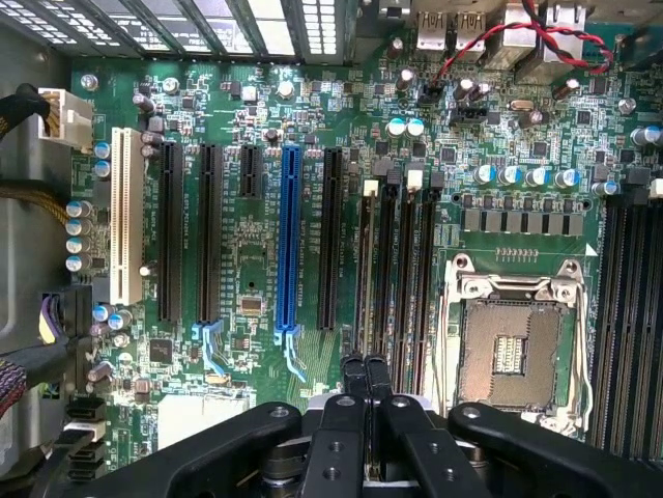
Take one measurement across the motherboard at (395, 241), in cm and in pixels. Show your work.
Actual size ≈ 27.0 cm
Edge pixels: (67, 262), (603, 228)
Size in the image = √((603 − 67)² + (262 − 228)²) = 537 px
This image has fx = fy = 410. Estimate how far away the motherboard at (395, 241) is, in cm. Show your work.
Distance = focal length × actual size ÷ size in the image = 410 × 27.0 ÷ 537 = 20.6 cm
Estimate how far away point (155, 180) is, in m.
0.207
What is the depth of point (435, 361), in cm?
21.0
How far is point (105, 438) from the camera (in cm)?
21.8
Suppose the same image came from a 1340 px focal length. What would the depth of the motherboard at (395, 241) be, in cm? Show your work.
Distance = focal length × actual size ÷ size in the image = 1340 × 27.0 ÷ 537 = 67.4 cm
